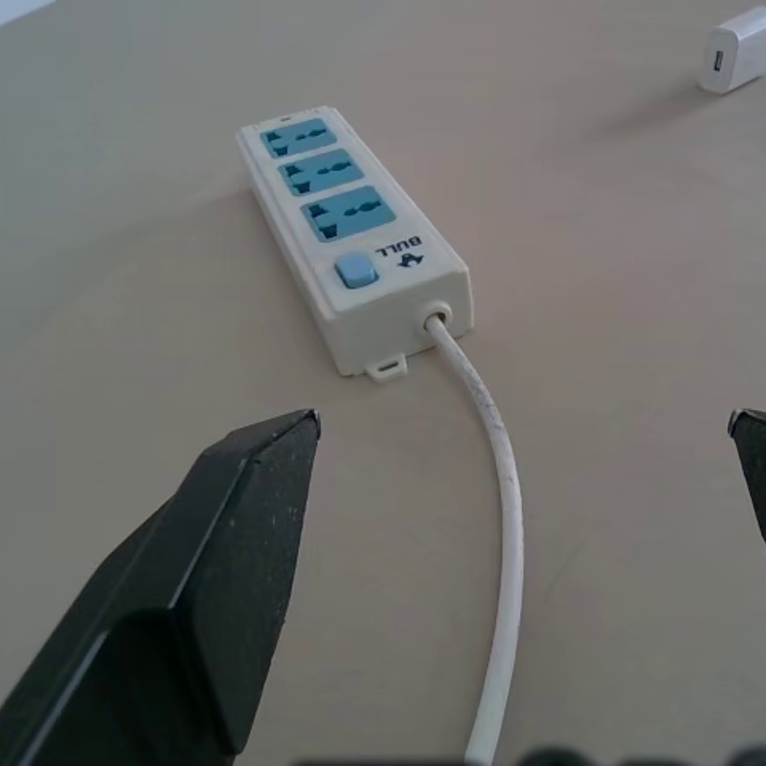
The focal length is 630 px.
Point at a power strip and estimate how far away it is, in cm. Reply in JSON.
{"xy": [374, 267], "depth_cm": 23.1}
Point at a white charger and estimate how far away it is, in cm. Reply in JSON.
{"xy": [742, 47], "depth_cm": 35.9}
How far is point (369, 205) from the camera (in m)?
0.258
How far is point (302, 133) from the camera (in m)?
0.304
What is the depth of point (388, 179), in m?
0.269
